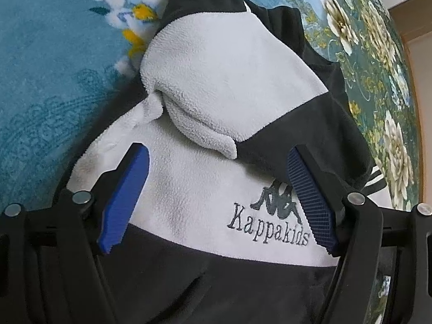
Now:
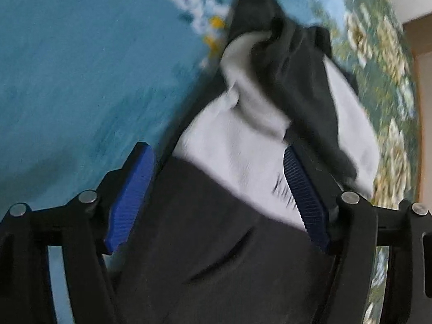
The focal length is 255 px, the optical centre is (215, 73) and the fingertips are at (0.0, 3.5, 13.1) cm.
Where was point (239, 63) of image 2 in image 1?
[167, 58]
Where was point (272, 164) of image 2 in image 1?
[223, 191]
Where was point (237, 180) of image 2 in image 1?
[167, 218]
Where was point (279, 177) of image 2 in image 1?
[239, 205]
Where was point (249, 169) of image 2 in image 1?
[186, 202]
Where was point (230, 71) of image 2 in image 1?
[153, 70]
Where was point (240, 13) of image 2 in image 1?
out of view
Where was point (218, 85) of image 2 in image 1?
[135, 91]
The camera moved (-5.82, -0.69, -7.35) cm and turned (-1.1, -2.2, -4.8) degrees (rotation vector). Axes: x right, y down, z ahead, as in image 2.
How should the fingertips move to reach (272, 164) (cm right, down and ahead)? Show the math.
Same point in image 1: (223, 191)
Lens distortion: too large to triangulate
Depth by eye: about 27.6 cm
Right of the camera: about 6.6 cm
Down from the camera: about 10.5 cm
Offset = (right, down, depth) - fingertips = (6.6, 10.5, 27.6) - (0.0, 3.5, 13.1) = (6.6, 7.0, 14.5) cm
Is that point where the fingertips would close? no
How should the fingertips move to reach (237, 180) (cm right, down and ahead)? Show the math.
Same point in image 1: (167, 218)
Lens distortion: too large to triangulate
Depth by eye: about 24.0 cm
Right of the camera: about 2.2 cm
Down from the camera: about 10.7 cm
Offset = (right, down, depth) - fingertips = (2.2, 10.7, 24.0) - (0.0, 3.5, 13.1) = (2.2, 7.2, 10.9) cm
Is that point where the fingertips would close? no
